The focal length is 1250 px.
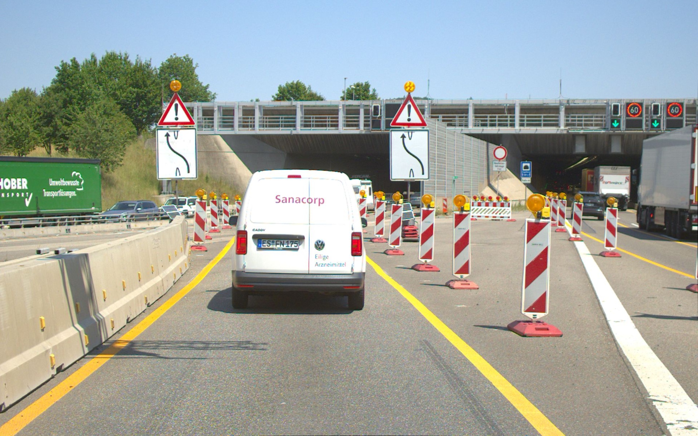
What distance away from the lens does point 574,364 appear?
11.2 m

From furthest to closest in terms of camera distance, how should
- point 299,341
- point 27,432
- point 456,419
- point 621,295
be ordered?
1. point 621,295
2. point 299,341
3. point 456,419
4. point 27,432

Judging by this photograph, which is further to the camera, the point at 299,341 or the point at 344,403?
the point at 299,341

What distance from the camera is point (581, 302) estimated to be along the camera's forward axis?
711 inches

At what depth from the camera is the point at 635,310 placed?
1714 cm

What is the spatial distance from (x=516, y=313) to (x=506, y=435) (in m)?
8.42

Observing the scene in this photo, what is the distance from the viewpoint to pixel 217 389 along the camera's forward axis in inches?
376

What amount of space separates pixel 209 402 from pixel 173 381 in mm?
983

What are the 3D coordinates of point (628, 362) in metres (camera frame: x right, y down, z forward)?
(2.61, 1.37, 11.52)

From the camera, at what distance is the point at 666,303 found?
60.0 feet

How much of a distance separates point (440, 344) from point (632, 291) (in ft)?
27.9

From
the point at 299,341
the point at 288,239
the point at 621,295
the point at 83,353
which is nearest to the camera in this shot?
the point at 83,353

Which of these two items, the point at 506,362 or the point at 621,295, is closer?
the point at 506,362

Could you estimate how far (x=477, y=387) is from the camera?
32.1 ft

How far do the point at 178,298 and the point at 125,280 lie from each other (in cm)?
364

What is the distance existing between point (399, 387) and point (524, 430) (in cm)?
194

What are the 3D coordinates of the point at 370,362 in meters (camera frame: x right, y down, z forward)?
(0.21, 1.34, 11.28)

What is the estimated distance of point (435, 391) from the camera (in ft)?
31.7

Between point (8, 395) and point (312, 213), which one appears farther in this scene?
point (312, 213)

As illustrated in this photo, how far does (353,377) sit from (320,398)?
1136 millimetres

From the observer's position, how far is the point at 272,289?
15298mm

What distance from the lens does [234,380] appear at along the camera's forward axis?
33.1ft

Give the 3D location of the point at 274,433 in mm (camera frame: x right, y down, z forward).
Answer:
(-461, 1394, 7958)
